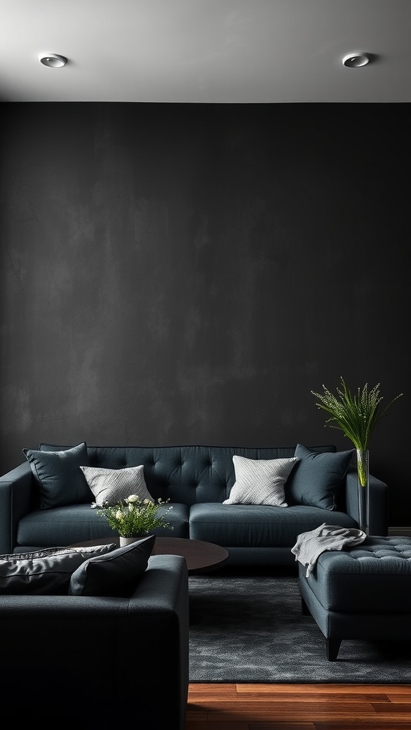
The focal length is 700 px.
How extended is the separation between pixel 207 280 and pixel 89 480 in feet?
6.09

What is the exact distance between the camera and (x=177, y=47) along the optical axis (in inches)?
188

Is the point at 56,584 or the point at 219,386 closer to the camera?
the point at 56,584

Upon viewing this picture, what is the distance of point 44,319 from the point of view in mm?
5627

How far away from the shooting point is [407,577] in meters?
3.11

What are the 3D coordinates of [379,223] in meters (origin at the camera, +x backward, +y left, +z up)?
(-5.66, -1.39, 1.14)

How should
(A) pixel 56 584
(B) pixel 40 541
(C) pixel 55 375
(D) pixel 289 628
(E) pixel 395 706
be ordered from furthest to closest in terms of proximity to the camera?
1. (C) pixel 55 375
2. (B) pixel 40 541
3. (D) pixel 289 628
4. (E) pixel 395 706
5. (A) pixel 56 584

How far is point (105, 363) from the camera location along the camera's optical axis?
18.4ft

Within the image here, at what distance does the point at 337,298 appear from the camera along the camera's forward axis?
5650 millimetres

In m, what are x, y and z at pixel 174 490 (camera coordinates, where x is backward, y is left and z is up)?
(-5.19, 0.23, -0.92)

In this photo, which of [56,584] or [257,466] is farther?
[257,466]

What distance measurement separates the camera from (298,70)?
5.13 m

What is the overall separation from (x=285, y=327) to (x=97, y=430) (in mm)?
1715

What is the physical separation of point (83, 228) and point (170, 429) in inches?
69.4

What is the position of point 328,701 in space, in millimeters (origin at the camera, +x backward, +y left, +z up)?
(-2782, -487, -1332)

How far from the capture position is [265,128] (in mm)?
5704

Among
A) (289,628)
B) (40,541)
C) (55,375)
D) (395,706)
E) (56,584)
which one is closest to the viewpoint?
(56,584)

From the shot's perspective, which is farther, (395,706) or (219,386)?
(219,386)

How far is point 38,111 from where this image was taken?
5.68 meters

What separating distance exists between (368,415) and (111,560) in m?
2.64

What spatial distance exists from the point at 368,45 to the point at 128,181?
2.07 meters

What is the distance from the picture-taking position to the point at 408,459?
18.3ft

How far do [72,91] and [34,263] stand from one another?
4.48ft
